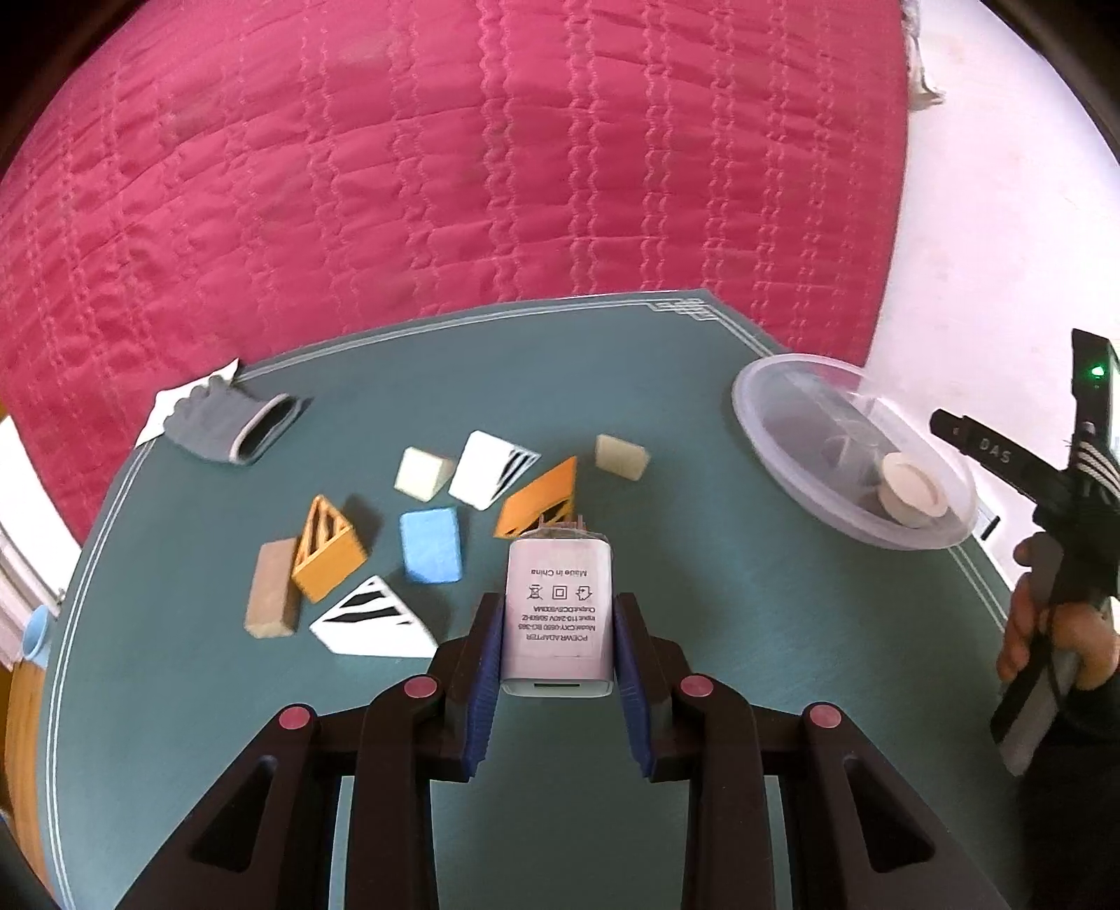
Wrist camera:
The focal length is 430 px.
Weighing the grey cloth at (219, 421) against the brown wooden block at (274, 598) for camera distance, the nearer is the brown wooden block.
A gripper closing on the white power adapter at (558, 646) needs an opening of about 2.8cm.
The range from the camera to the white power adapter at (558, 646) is 10.6cm.
